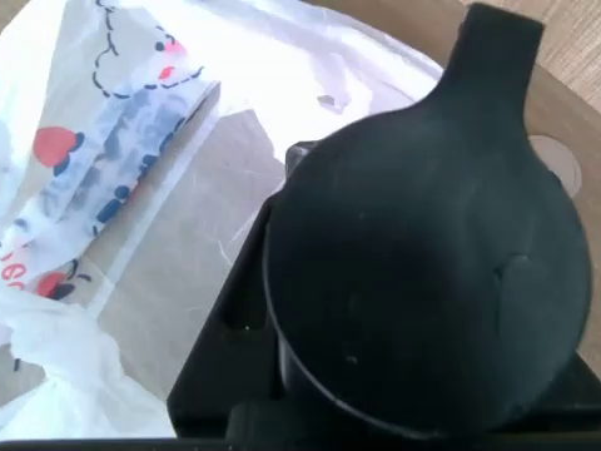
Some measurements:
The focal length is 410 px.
1. Which object, the bag at (127, 158) or pixel (238, 35), has more distance to the camera?
bag at (127, 158)
2. please estimate depth for pixel (188, 307)
Give it in cm. Just the number.
26.4
3. Work out how far pixel (238, 35) is from the bag at (127, 158). Give it in cm. Just the number.
12.3
4. From the camera's point of view, how much farther is pixel (63, 112) than pixel (241, 368) (cm)? Just the number.
17.1
5. How long would a straight line from pixel (35, 48) to pixel (63, 112) be (cm)? Just the number.
3.6
